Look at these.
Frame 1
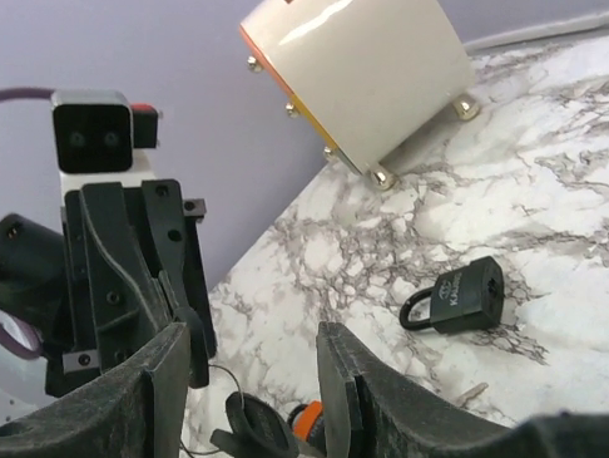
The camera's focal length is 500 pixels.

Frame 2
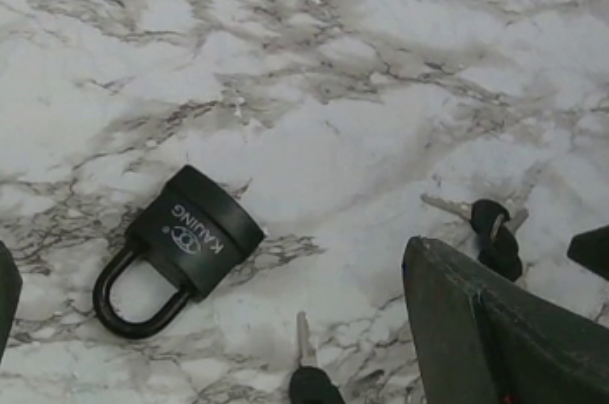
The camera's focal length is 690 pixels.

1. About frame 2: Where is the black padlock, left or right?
left
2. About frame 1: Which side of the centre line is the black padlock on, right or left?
right
